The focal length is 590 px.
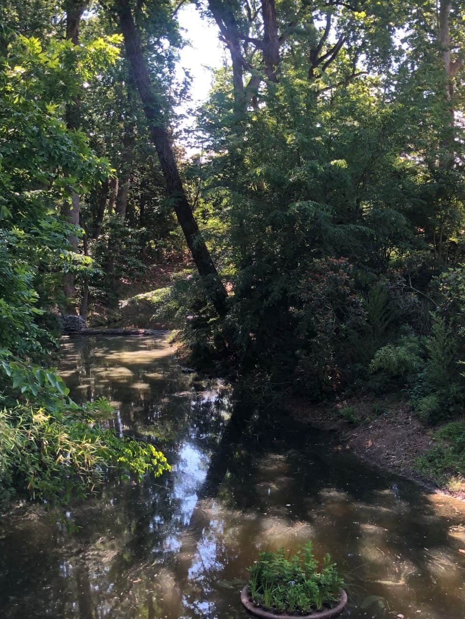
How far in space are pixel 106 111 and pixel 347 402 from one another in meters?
12.3

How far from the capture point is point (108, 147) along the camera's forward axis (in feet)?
66.2

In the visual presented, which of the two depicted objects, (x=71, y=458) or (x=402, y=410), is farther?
(x=402, y=410)

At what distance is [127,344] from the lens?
66.4ft

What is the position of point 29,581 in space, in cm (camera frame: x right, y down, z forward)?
(-183, 245, 552)

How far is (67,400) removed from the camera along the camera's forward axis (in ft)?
11.8

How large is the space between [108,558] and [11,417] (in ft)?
9.98

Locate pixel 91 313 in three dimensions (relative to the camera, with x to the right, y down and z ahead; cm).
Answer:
(-578, 14, 2455)

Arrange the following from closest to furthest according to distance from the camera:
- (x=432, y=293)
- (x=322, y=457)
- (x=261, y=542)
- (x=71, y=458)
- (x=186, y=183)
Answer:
(x=71, y=458), (x=261, y=542), (x=322, y=457), (x=432, y=293), (x=186, y=183)

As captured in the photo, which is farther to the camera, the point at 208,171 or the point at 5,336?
the point at 208,171

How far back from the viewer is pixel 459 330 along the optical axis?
28.0 feet

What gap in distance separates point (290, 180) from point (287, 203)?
83 centimetres

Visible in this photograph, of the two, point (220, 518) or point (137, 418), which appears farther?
point (137, 418)

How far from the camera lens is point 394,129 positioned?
11370 millimetres

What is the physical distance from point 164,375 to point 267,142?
6.69 metres

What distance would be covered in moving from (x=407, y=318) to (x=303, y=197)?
298 centimetres

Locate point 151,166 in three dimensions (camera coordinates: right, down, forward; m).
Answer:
(-3.00, -5.33, 21.86)

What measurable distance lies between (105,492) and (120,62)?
1040 cm

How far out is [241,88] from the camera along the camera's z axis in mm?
16403

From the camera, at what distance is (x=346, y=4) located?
1903 cm

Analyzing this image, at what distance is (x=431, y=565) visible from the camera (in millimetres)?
5568

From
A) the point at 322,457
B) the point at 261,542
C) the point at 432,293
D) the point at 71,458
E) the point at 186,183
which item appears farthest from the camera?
the point at 186,183

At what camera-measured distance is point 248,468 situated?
8.58 m
